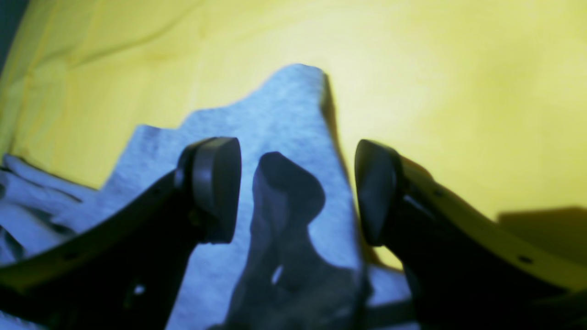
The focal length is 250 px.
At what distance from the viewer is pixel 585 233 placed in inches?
3.51
